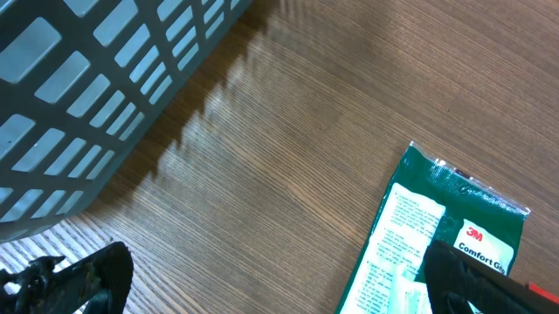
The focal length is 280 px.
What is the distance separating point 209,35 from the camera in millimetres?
248

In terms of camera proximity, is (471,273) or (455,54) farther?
(455,54)

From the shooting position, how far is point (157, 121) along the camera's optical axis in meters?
0.274

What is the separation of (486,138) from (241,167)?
257 millimetres

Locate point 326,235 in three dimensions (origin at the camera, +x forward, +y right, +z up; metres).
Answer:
(0.264, 0.042, -0.073)

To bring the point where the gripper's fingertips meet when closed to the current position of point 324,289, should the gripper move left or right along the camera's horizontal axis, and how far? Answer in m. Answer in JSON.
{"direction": "right", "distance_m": 0.040}

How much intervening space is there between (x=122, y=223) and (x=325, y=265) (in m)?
0.187

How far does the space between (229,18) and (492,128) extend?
29.4cm

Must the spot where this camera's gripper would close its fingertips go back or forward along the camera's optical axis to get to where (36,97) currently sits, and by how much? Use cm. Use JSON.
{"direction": "forward", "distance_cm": 3.0}

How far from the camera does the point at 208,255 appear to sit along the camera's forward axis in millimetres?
253

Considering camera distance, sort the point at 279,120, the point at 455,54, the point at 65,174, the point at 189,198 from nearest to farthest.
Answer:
1. the point at 65,174
2. the point at 189,198
3. the point at 279,120
4. the point at 455,54

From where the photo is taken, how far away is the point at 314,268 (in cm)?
25.7

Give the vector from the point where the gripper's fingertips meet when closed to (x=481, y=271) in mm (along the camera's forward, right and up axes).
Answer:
(-24, 52, 5)

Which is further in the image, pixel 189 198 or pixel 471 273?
pixel 189 198

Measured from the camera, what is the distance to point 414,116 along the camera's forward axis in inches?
11.67

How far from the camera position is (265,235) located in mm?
260

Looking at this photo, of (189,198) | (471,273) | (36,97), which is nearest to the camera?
(471,273)

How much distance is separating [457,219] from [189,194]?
25.1cm

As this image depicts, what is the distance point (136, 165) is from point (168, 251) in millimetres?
85

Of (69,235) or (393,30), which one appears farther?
(393,30)

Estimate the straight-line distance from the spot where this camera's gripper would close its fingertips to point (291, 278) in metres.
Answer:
0.175

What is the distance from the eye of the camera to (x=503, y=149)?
11.63 inches

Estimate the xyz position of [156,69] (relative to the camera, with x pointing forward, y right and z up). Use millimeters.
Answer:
(203, -89, 64)

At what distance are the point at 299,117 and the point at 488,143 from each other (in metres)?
0.202

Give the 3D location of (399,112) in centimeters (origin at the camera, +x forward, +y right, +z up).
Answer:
(29.6, 12.4, 4.8)

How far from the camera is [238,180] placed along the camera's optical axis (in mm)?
269

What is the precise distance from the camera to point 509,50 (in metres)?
0.323
